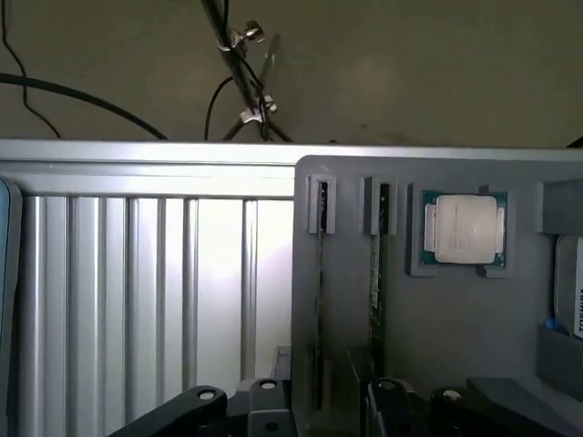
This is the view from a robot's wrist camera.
Depth ordering question: pixel [95, 385] in front of pixel [277, 47] relative to the camera? Yes or no?
Answer:
yes
The ram near [320, 301] and pixel [95, 385]: distance? Give it in cm.
Answer:
16.3
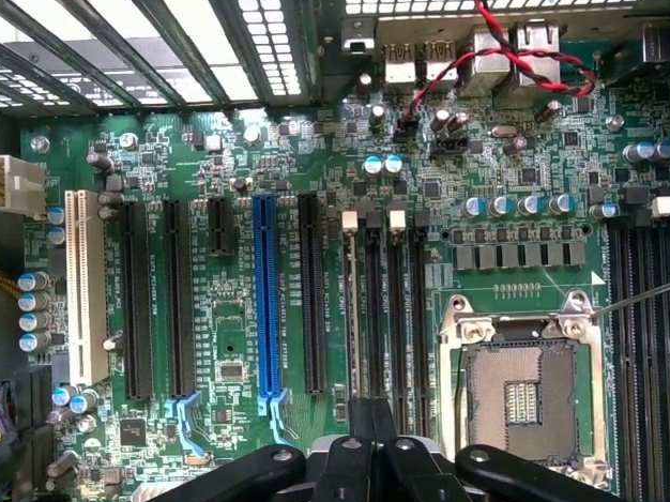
Pixel [543, 139] and the open CPU socket near [524, 399]: distance? Give it in cm.
Answer:
12.2
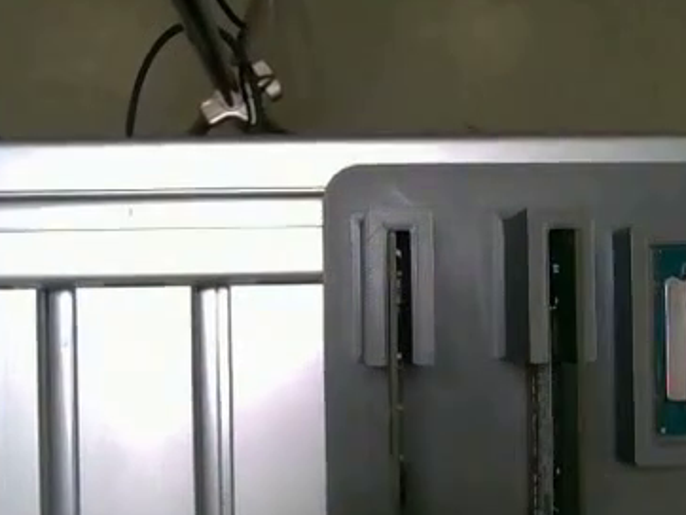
The ram near [398, 368] and pixel [522, 423]: distance? Give it in cm.
Answer:
3.5
